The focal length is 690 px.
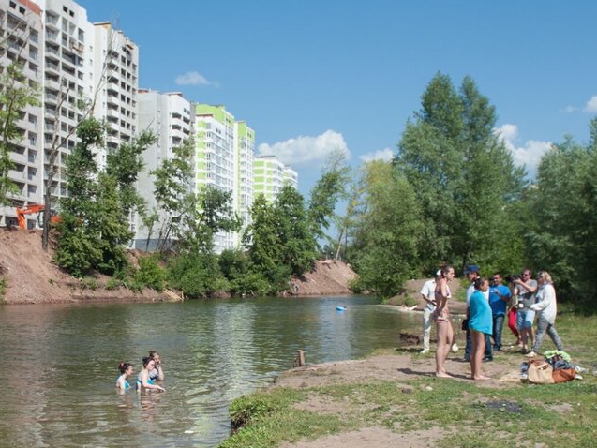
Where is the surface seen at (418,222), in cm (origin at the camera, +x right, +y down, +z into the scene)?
(782, -6, 4695)

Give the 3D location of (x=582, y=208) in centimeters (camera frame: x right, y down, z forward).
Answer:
(1370, -71, 3549)

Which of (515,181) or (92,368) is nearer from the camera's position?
(92,368)

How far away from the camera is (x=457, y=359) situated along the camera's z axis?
18.6m

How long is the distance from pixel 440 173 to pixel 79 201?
37.0m

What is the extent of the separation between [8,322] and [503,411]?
3120cm

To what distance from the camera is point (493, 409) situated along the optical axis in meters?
11.2

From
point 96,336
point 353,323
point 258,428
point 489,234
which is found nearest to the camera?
point 258,428

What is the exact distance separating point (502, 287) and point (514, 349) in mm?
2088

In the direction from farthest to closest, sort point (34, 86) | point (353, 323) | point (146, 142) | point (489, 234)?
1. point (146, 142)
2. point (34, 86)
3. point (489, 234)
4. point (353, 323)

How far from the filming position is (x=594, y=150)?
37003 mm

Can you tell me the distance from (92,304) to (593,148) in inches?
1592

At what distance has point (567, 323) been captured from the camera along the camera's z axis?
2916cm

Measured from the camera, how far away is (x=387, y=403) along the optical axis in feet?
39.3

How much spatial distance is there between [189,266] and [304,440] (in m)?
67.8

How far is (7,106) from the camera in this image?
6173 centimetres

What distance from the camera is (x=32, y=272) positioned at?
60466mm

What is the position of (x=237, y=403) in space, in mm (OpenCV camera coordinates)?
(-1159, 3399, 12939)

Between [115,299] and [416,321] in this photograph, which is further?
[115,299]

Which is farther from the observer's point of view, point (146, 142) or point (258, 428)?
point (146, 142)

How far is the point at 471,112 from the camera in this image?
221 ft

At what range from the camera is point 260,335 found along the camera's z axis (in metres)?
31.4

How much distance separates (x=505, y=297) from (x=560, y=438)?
1026cm
